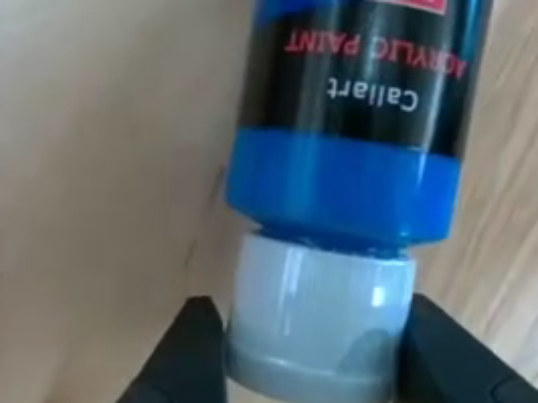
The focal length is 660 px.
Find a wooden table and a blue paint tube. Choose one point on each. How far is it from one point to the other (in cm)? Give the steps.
Wooden table: at (73, 114), depth ~ 10.7 cm
Blue paint tube: at (375, 43), depth ~ 8.5 cm
Offset in the image plane ~ 4.5 cm
Depth offset = 10.7 - 8.5 = 2.2 cm
Total distance = sqrt(offset in the image plane**2 + depth offset**2) = sqrt(4.5**2 + 2.2**2) = 5.0 cm
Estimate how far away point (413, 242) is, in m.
0.089
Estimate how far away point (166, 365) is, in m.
0.079
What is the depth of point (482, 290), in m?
0.134
